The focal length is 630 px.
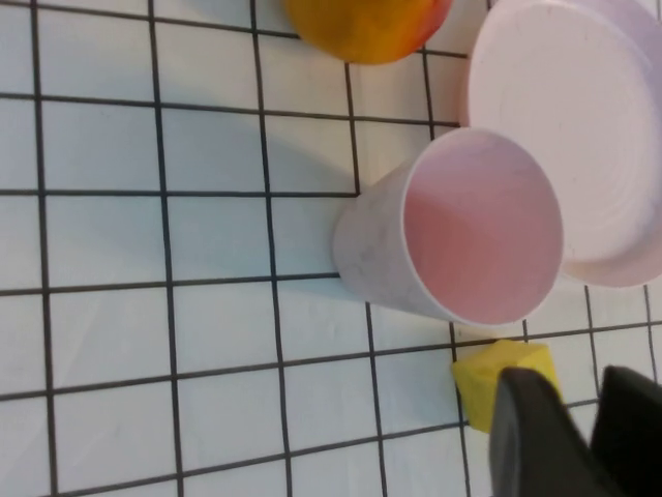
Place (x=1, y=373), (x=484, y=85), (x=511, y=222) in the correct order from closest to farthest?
(x=1, y=373) → (x=511, y=222) → (x=484, y=85)

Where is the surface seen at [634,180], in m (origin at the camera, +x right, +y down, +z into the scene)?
(0.184, -0.045, 0.388)

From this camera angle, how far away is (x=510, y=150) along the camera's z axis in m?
0.242

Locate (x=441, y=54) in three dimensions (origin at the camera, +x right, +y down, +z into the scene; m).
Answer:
(0.058, -0.109, 0.343)

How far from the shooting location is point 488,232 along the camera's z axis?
0.280 m

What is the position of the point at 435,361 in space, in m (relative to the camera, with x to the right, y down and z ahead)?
(0.052, 0.054, 0.318)

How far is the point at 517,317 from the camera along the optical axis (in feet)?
0.760

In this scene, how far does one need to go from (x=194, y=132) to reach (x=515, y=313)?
15.8 centimetres

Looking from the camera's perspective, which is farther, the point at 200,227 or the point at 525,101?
the point at 525,101

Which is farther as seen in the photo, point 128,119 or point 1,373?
point 128,119

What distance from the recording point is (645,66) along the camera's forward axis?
405mm

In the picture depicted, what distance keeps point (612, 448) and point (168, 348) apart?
195mm

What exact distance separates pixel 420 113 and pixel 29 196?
192 mm

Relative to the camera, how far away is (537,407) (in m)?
0.096

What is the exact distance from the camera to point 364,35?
0.267 meters

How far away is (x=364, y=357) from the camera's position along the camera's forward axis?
0.302m

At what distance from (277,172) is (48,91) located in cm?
10.1

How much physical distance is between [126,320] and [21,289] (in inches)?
1.61

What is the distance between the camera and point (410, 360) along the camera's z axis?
0.312 metres

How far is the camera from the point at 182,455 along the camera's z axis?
0.263m

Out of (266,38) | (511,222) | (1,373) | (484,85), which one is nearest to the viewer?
(1,373)

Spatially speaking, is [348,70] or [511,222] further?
[348,70]

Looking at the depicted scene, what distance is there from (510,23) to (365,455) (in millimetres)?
250
